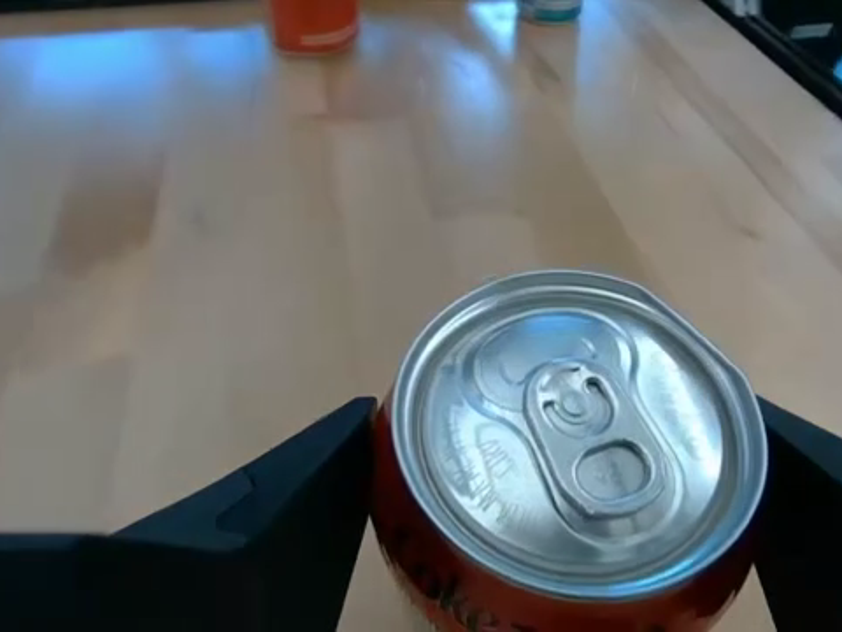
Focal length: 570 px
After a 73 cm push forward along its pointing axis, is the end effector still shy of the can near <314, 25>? No
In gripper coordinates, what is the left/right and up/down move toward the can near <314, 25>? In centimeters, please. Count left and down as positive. [+11.9, -11.4]
